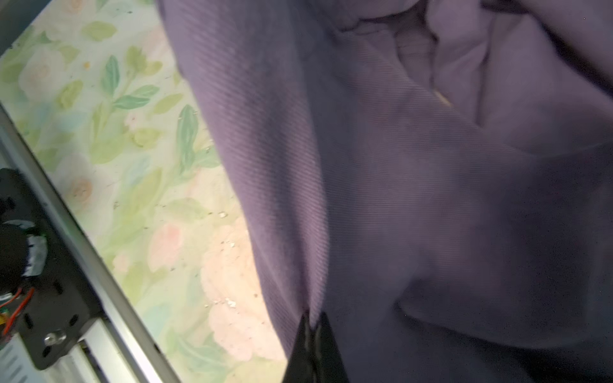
the spot at column 106, row 203 depth from viewpoint = 8.5 inches
camera range to the spot at column 114, row 227 = 8.3 inches
depth to the spot at column 176, row 308 = 7.4 inches
the spot at column 152, row 193 camera distance = 8.3 inches
camera-to-spot at column 166, row 165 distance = 8.4 inches
the spot at column 455, row 89 range from camera = 6.5 inches
the spot at column 498, row 113 z-depth = 6.1 inches
